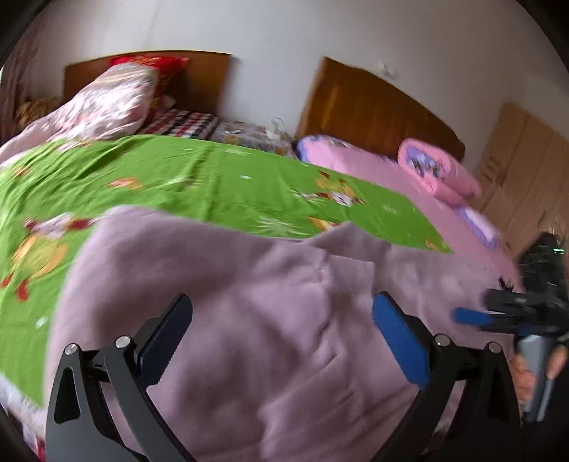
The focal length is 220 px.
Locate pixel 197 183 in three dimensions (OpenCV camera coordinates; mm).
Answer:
(-133, -79, 314)

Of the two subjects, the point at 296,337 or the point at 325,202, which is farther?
the point at 325,202

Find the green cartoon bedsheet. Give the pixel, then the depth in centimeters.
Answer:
[199,178], 32.7 centimeters

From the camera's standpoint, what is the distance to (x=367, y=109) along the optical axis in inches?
52.77

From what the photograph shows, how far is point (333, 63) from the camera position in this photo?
1.15m

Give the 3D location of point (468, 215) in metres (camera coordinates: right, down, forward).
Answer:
(1.323, -0.143, 1.165)

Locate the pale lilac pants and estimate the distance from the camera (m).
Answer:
(270, 313), 0.161 m

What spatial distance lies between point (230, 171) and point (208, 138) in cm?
89.5

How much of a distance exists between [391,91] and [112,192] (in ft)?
6.07

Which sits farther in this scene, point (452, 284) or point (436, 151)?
point (436, 151)

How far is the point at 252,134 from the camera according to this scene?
1270 mm

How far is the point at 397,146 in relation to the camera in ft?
5.00

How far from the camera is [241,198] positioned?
0.32m

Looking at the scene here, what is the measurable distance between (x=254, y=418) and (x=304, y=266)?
5.21 inches

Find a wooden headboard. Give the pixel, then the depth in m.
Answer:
(199, 78), 1.131 m

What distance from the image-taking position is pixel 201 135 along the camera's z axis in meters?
1.02

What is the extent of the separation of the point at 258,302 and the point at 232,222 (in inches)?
5.34

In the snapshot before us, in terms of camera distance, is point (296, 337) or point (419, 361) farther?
point (296, 337)

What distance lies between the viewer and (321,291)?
0.18 metres

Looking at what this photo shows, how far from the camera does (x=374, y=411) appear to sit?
0.417 ft
